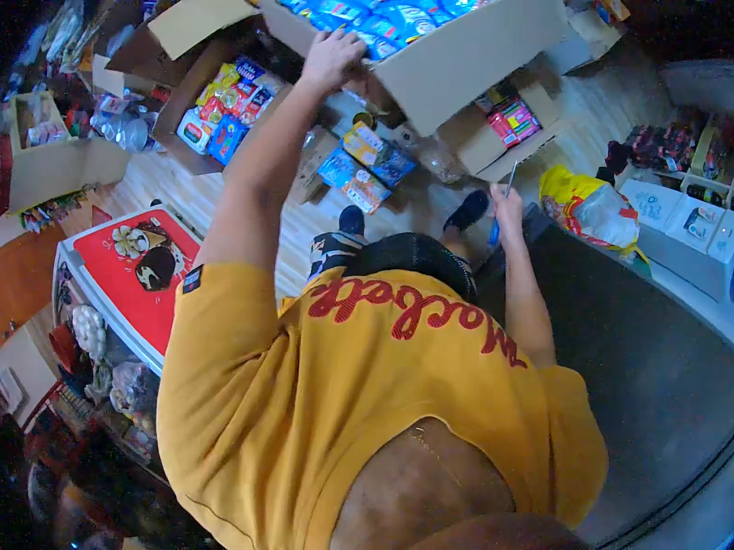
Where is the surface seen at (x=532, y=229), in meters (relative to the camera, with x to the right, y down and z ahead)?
(0.664, -0.184, 0.984)

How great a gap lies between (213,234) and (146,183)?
1595 millimetres

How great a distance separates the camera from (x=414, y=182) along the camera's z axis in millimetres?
1167

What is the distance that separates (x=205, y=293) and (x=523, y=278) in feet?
1.40

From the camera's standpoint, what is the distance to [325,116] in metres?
1.00

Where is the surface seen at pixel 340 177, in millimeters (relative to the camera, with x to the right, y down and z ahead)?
(-85, -305, 848)

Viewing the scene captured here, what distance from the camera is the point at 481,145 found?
0.62m

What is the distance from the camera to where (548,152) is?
1.02 metres

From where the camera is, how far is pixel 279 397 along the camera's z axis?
154 millimetres

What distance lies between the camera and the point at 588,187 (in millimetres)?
785

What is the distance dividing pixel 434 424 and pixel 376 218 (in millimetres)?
1116

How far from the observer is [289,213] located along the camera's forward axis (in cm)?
124.9

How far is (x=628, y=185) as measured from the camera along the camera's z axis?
0.89 metres

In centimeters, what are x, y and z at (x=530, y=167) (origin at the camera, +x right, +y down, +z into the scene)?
(73.1, -49.4, 105.0)

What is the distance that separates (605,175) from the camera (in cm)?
100.7

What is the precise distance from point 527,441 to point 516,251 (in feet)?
1.08

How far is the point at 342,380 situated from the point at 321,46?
0.43m
